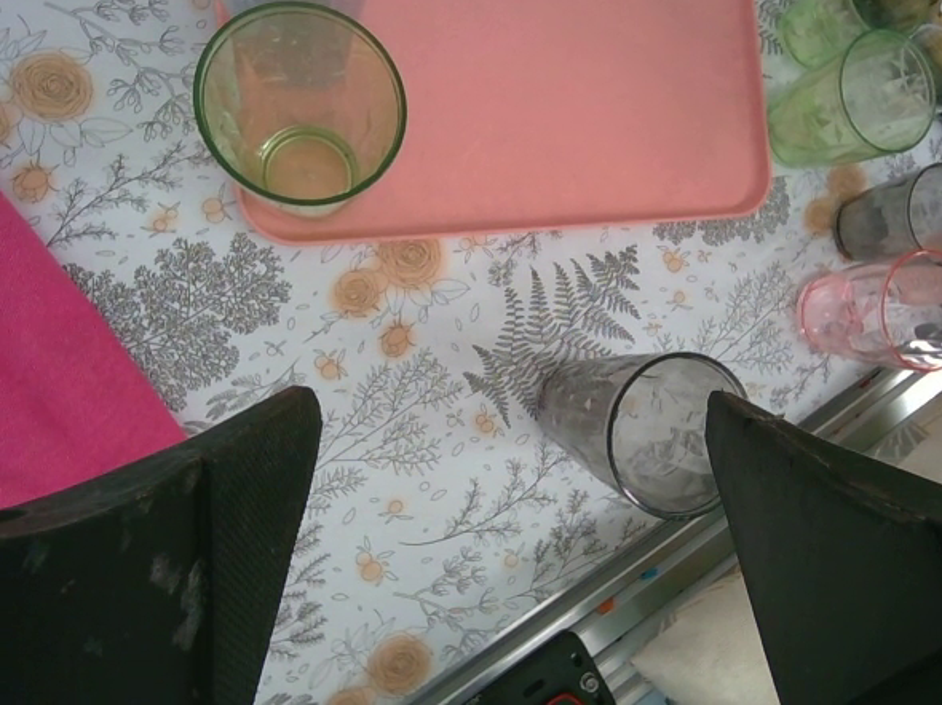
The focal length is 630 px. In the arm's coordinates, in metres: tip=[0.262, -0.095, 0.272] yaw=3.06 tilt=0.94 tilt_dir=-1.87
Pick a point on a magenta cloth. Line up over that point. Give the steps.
Magenta cloth: pixel (83, 413)
Spot straight below the gripper: (397, 366)
Error right in the picture ≈ -0.170 m
Error up in the picture ≈ -0.024 m
Picture right, in the arm's axes = (cos(yaw), sin(yaw)) = (cos(3.06), sin(3.06)) = (-0.997, 0.082)
Picture up, in the arm's axes = (-sin(yaw), cos(yaw)) = (-0.082, -0.997)
Move = error right × picture right + error up × picture up = -0.170 × (-0.997, 0.082) + (-0.024) × (-0.082, -0.997) = (0.171, 0.010) m
New position = tip + move = (0.262, -0.095) + (0.171, 0.010) = (0.433, -0.085) m
Distance to move = √(0.171² + 0.010²) = 0.171 m
Lined up before moving (within 0.02 m)? 0.171 ≥ 0.02, so no
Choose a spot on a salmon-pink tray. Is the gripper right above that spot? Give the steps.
Salmon-pink tray: pixel (583, 82)
Spot straight below the gripper: (397, 366)
Error right in the picture ≈ 0.128 m
Error up in the picture ≈ 0.201 m
Picture right, in the arm's axes = (cos(yaw), sin(yaw)) = (cos(3.06), sin(3.06)) = (-0.997, 0.082)
Picture up, in the arm's axes = (-sin(yaw), cos(yaw)) = (-0.082, -0.997)
Move = error right × picture right + error up × picture up = 0.128 × (-0.997, 0.082) + 0.201 × (-0.082, -0.997) = (-0.144, -0.190) m
New position = tip + move = (0.262, -0.095) + (-0.144, -0.190) = (0.118, -0.285) m
Distance to move = √((-0.144)² + (-0.190)²) = 0.238 m
Lined up (within 0.02 m)? 0.238 ≥ 0.02, so no
